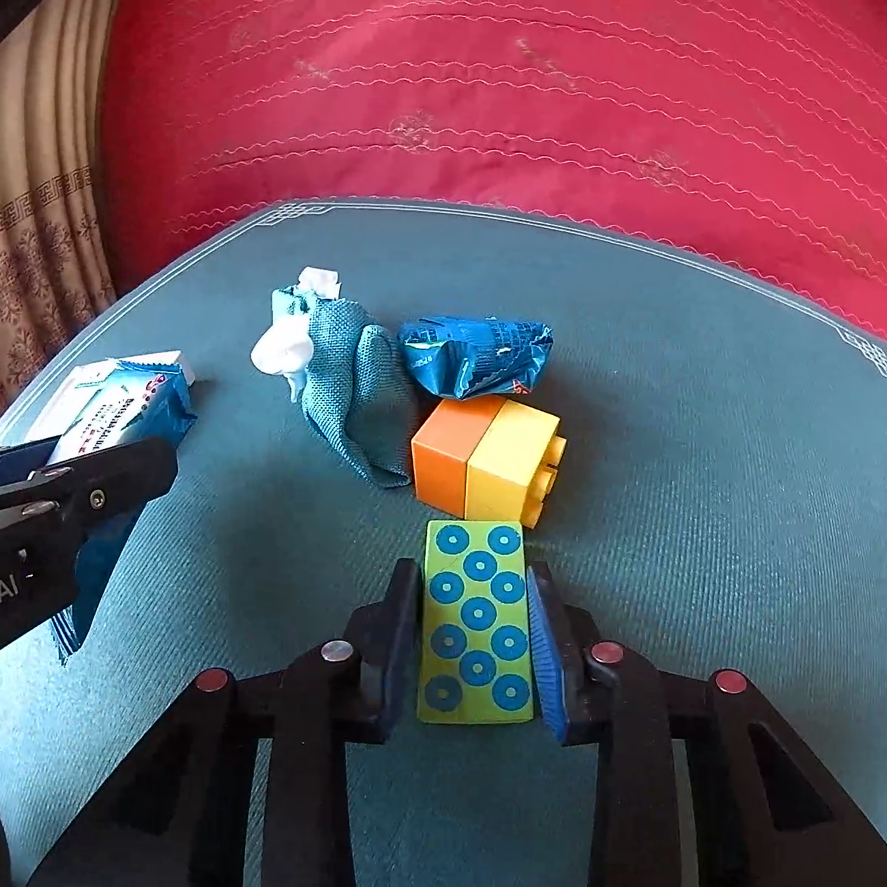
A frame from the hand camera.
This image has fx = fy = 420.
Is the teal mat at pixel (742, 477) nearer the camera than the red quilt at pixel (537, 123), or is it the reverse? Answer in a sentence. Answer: The teal mat is the nearer one.
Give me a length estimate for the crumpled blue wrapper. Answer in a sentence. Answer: I make the crumpled blue wrapper about 4.5cm.
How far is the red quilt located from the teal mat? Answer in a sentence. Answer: My estimate is 47.5cm.
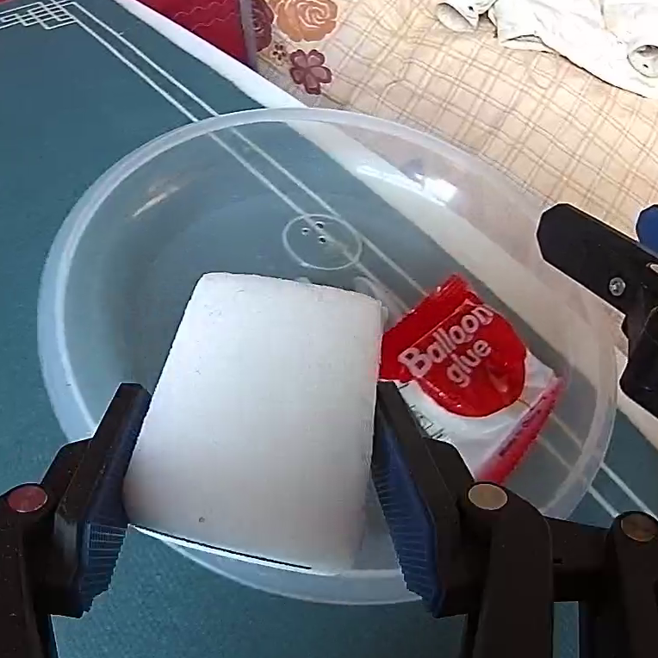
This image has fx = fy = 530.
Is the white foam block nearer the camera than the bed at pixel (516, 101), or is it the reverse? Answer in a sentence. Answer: The white foam block is the nearer one.
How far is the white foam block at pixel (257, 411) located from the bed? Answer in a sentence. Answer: My estimate is 86.7cm.
